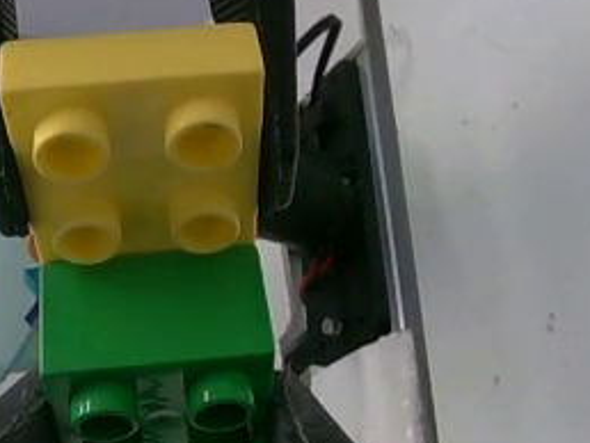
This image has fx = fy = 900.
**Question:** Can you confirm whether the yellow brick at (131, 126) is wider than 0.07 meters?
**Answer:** no

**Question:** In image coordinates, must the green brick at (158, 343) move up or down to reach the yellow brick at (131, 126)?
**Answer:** up

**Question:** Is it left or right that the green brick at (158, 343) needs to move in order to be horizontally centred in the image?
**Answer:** right

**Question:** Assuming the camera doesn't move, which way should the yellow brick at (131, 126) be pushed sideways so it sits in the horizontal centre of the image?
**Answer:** right

